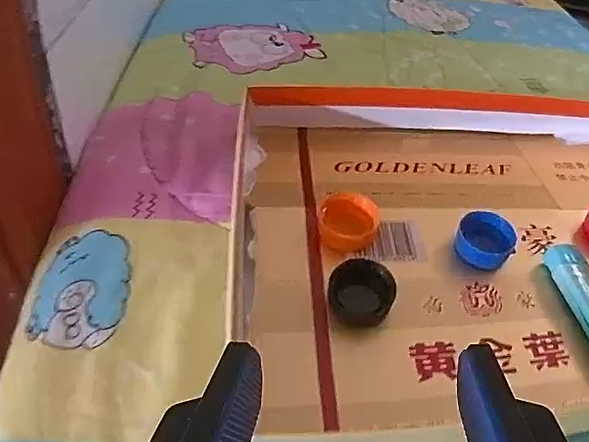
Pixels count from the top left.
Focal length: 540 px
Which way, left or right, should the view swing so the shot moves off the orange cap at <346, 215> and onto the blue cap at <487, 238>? Right.
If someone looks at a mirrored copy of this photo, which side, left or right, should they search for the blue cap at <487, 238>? Left.
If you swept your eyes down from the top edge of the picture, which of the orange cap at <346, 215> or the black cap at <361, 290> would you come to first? The orange cap.
